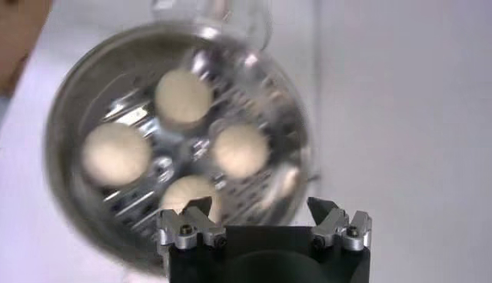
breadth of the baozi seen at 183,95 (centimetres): 7.6
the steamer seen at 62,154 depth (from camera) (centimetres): 26.6
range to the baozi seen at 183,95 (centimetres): 33.7
